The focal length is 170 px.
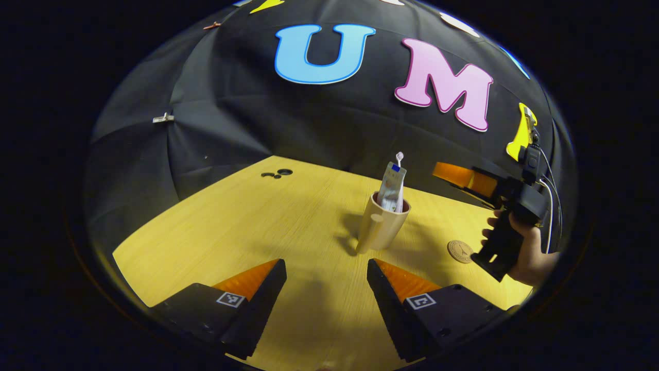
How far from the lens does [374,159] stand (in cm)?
53.3

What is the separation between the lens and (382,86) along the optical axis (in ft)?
1.212

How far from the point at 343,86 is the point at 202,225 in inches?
21.18

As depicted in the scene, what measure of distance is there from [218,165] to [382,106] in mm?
665

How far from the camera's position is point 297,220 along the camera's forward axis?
0.325m

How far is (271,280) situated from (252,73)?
26.69 inches

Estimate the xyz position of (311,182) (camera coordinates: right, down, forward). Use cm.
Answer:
(-5.2, -2.7, 48.9)

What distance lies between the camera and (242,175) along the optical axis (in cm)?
46.2

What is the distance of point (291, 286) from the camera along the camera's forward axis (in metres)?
0.189

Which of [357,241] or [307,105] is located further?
[307,105]

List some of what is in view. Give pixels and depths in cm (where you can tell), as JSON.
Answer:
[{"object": "toothpaste tube", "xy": [392, 188], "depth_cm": 24.9}, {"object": "wooden desktop", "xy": [247, 226], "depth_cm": 28.0}, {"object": "small round coaster", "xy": [460, 252], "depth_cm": 26.8}, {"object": "beige cup", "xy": [380, 224], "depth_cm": 21.0}, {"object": "toothbrush", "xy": [399, 156]}]

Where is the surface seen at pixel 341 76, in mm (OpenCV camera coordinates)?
(36, -375, 371)

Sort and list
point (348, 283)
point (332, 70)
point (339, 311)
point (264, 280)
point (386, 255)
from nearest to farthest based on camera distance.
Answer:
point (264, 280) → point (339, 311) → point (348, 283) → point (386, 255) → point (332, 70)

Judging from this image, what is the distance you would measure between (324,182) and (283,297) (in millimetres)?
379

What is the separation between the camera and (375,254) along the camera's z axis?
26.6cm

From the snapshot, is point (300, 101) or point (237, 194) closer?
point (237, 194)

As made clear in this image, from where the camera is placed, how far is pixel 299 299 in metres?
0.171

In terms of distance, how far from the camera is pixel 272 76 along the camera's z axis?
0.408m
